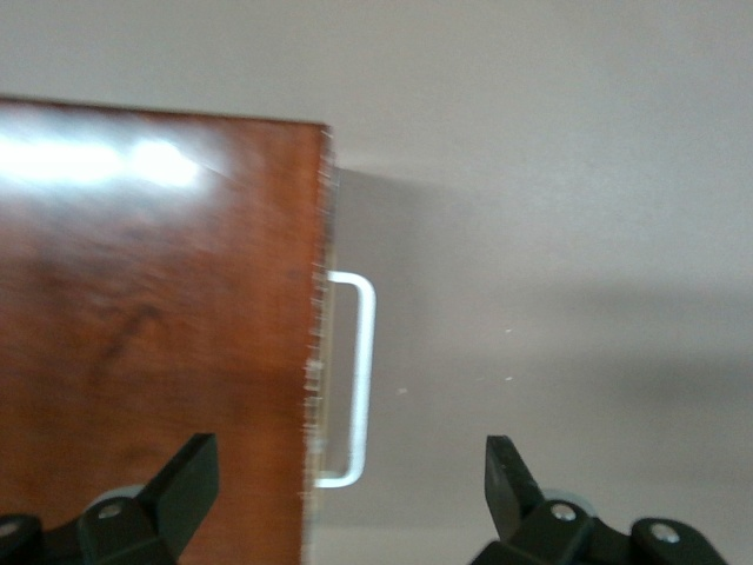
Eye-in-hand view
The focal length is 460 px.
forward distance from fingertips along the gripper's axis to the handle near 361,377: 33.6cm.
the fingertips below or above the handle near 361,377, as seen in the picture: Below.
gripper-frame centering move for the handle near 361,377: 1.1cm to the left and 6.7cm down.
